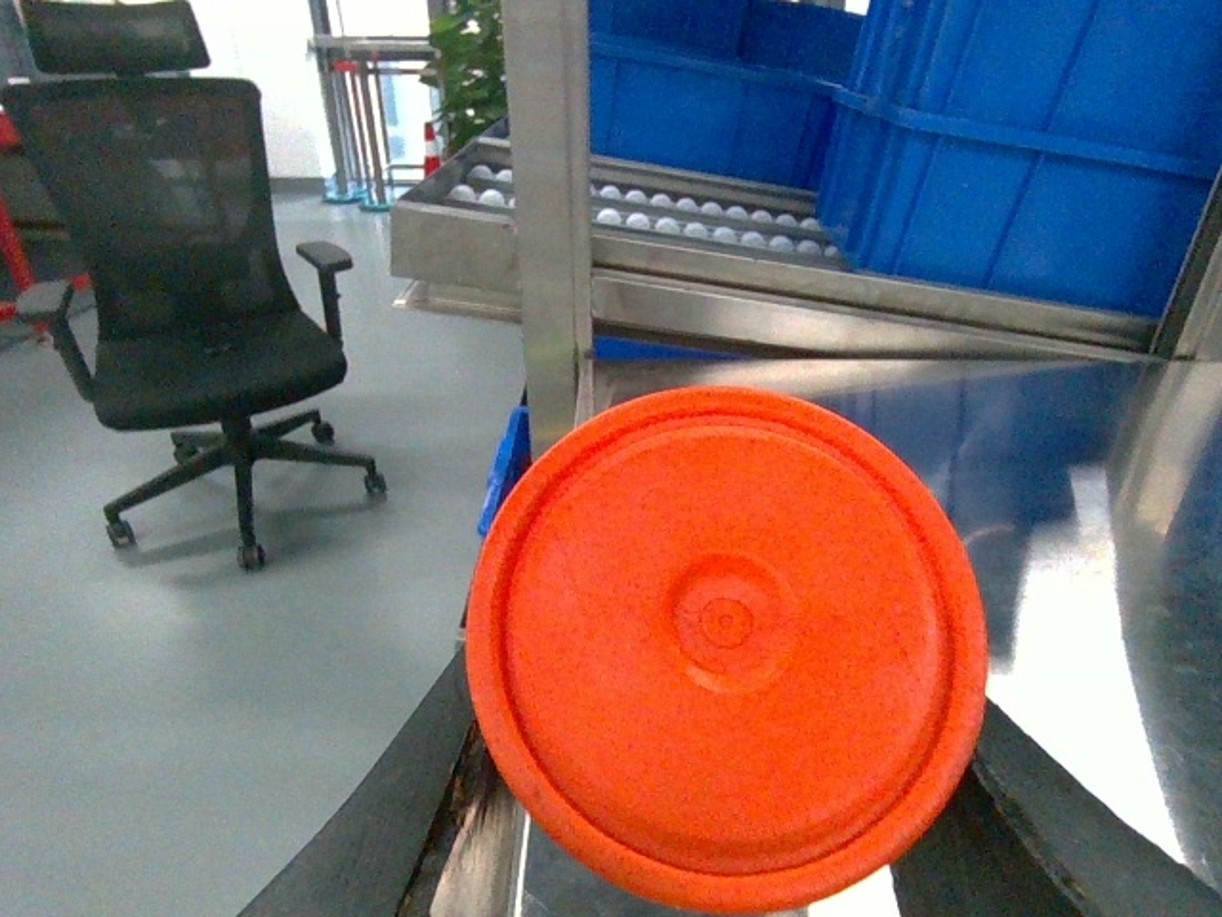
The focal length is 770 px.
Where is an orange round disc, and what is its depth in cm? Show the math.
Location: (728, 654)
Edge pixels: (468, 650), (986, 650)
Span in the image = 986 - 468 = 518 px
Physical span ≈ 4.5 cm
Depth = focal length × physical span / span in the image = 770 × 4.5 / 518 = 6.7 cm
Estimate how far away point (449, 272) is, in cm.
74.6
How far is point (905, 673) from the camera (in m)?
0.067
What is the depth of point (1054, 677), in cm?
37.5
